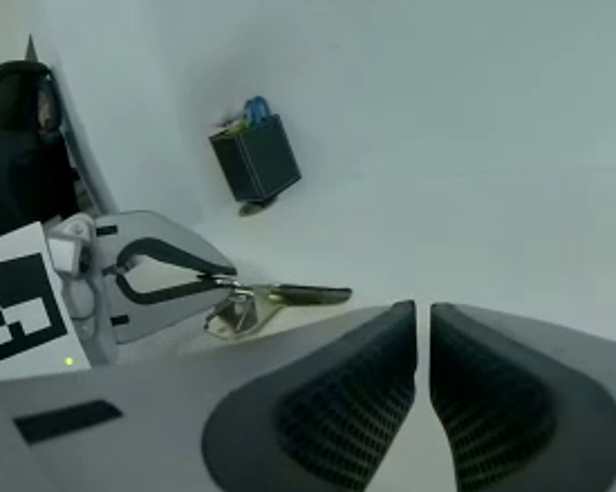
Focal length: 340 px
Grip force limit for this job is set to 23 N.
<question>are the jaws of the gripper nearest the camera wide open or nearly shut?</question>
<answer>They're nearly shut, with just a narrow gap between the tips.</answer>
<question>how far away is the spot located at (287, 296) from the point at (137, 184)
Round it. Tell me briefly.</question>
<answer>approx 0.64 m</answer>
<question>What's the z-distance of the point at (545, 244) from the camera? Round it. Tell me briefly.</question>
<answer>Roughly 0.24 m from the viewpoint.</answer>
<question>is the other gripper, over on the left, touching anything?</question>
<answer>Yes, its tips are at a shiny metal object with a long dark end.</answer>
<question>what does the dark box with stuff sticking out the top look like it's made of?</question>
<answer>Black leather or faux leather</answer>
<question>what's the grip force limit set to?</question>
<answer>The grip force limit is set to 23 N.</answer>
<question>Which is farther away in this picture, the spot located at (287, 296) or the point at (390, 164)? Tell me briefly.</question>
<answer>The point at (390, 164) sits farther back.</answer>
